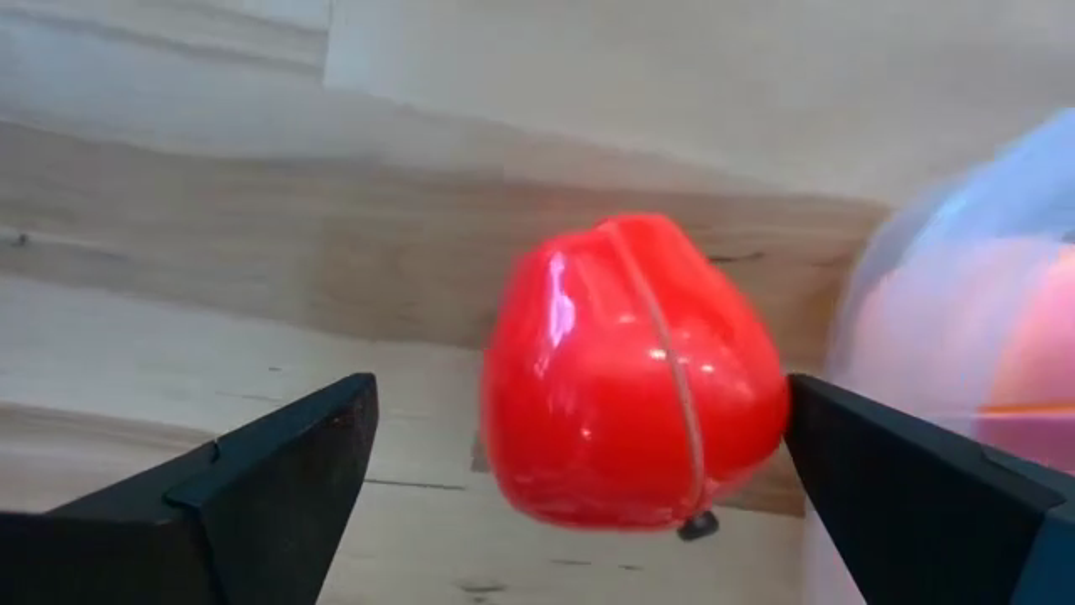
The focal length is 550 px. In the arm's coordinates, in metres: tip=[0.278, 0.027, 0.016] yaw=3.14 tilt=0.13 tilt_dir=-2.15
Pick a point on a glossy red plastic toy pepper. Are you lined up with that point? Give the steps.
Glossy red plastic toy pepper: at (634, 378)
Where the gripper would land: (592, 403)
Error right in the picture ≈ 0.004 m
Error up in the picture ≈ 0.013 m
Picture right, in the arm's axes = (cos(yaw), sin(yaw)) = (cos(3.14), sin(3.14)) = (-1.000, 0.002)
Picture up, in the arm's axes = (-sin(yaw), cos(yaw)) = (-0.002, -1.000)
Move = error right × picture right + error up × picture up = 0.004 × (-1.000, 0.002) + 0.013 × (-0.002, -1.000) = (-0.004, -0.013) m
New position = tip + move = (0.278, 0.027) + (-0.004, -0.013) = (0.274, 0.014) m
Distance to move = √((-0.004)² + (-0.013)²) = 0.014 m
Lined up (within 0.02 m)? 0.014 < 0.02, so yes
